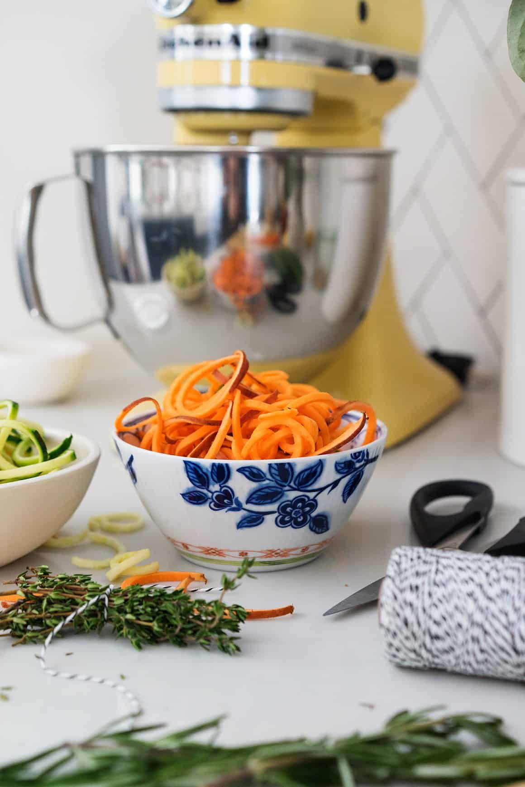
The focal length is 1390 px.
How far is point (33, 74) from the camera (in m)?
1.16
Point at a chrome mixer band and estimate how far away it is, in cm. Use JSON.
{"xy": [282, 48], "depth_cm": 88.3}
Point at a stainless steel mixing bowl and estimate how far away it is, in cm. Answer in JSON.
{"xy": [228, 247], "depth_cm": 88.4}
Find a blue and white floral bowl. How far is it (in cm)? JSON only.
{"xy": [252, 501], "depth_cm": 68.9}
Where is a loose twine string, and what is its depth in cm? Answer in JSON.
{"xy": [94, 678], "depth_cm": 61.9}
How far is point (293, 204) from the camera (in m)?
0.89
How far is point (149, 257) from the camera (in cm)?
90.2
